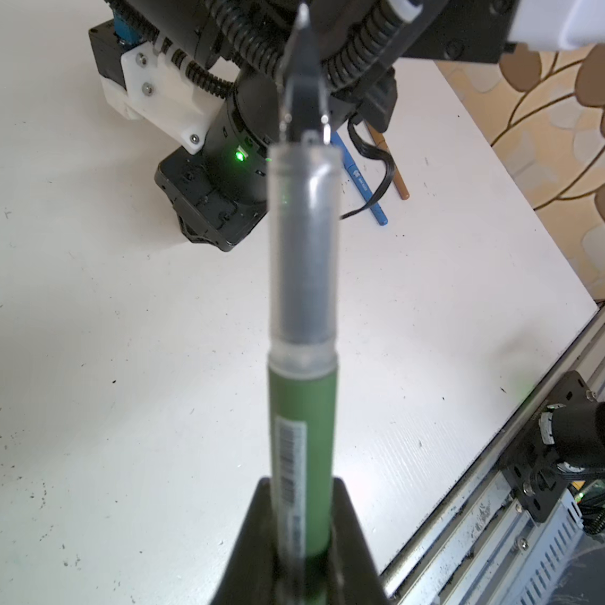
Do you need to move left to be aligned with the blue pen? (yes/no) no
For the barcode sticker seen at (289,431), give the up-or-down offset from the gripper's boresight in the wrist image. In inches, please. up by 1.6
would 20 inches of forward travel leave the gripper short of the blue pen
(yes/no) no
